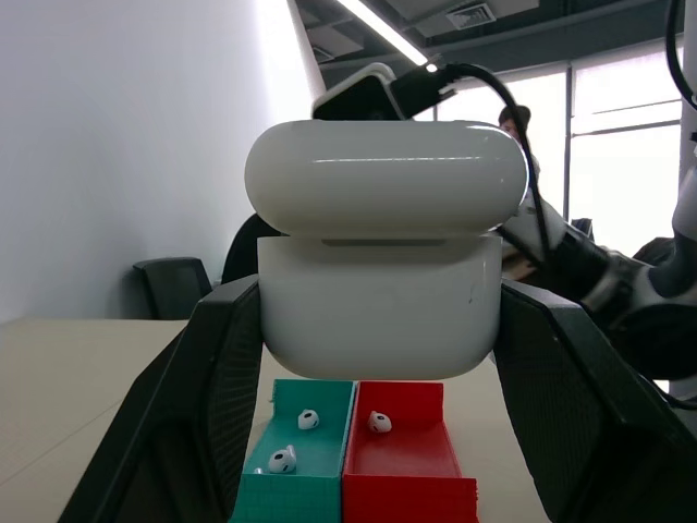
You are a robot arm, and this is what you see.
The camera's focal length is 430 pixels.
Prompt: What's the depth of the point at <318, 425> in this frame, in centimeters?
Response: Approx. 34.0 cm.

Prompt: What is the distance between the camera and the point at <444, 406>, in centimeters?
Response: Approx. 38.4 cm.

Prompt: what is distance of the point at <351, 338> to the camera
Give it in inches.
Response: Approx. 3.4 in.

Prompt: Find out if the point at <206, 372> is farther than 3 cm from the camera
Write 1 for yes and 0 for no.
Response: 1

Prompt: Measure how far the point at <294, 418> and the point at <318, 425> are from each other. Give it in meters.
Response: Approx. 0.026 m.

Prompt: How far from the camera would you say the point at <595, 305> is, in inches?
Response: Approx. 12.1 in.

